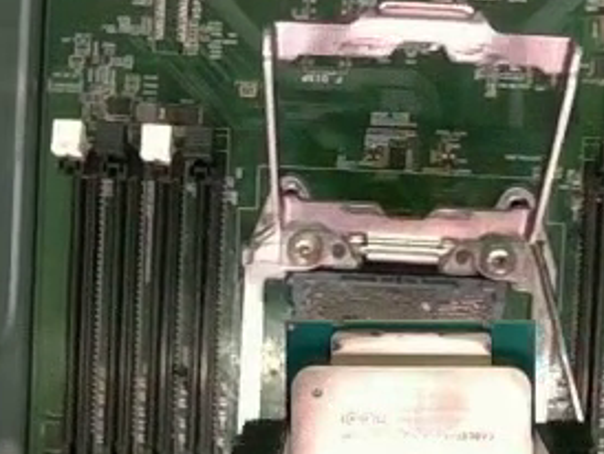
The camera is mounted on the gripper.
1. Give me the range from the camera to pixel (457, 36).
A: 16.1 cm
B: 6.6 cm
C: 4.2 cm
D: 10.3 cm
A
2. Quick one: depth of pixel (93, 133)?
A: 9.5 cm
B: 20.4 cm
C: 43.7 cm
B
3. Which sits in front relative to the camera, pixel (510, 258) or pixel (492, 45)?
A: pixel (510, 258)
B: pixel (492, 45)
B
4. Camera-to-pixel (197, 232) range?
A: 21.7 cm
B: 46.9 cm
A
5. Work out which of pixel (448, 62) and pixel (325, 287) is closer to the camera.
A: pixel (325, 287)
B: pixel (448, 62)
A
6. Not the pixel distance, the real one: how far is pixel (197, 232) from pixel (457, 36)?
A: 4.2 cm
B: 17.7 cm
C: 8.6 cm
C
